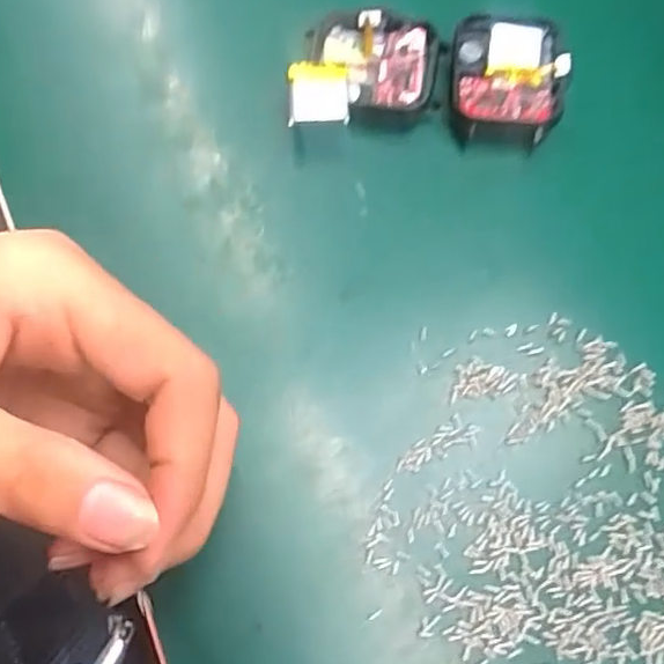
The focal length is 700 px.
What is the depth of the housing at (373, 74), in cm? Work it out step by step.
Opposite edges: (287, 69), (439, 69)
Physical span: about 5.2 cm
Span in pixels = 439 - 287 = 152 px
Depth = focal length * physical span / span in pixels = 700 * 5.2 / 152 = 23.9 cm
